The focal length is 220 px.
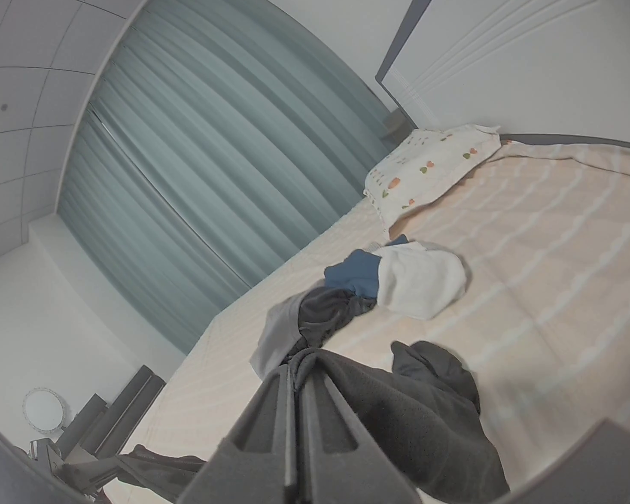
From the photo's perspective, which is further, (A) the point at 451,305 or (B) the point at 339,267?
(B) the point at 339,267

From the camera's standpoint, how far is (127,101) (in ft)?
4.198

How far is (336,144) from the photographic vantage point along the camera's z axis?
55.41 inches

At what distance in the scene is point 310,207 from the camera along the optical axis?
158.0cm

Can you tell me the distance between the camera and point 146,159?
1494 millimetres

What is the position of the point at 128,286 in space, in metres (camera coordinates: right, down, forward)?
(-2.224, 0.416, 2.109)

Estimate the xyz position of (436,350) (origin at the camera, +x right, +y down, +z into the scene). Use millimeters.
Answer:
(151, 120, 244)

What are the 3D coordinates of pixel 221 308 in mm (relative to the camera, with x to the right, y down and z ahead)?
(-910, 560, 2035)

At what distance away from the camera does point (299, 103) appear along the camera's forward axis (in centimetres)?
131.2

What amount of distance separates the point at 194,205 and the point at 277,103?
3.336 feet

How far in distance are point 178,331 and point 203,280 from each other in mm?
1001

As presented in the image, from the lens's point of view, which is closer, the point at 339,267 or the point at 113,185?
the point at 339,267

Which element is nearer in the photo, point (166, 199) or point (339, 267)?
point (339, 267)

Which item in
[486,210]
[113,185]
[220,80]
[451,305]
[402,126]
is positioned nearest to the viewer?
[451,305]

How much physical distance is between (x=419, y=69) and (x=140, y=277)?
112.34 inches

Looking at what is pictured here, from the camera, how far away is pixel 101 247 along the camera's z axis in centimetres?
192.4

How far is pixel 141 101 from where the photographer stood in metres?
1.289

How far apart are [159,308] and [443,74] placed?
3.013m

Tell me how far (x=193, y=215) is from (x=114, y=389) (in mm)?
2285

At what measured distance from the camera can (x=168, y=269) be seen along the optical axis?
75.83 inches

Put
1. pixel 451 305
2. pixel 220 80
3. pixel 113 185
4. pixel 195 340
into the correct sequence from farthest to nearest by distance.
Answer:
pixel 195 340 → pixel 113 185 → pixel 220 80 → pixel 451 305

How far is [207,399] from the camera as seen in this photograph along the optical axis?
0.604 m

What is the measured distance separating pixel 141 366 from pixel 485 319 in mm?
3121
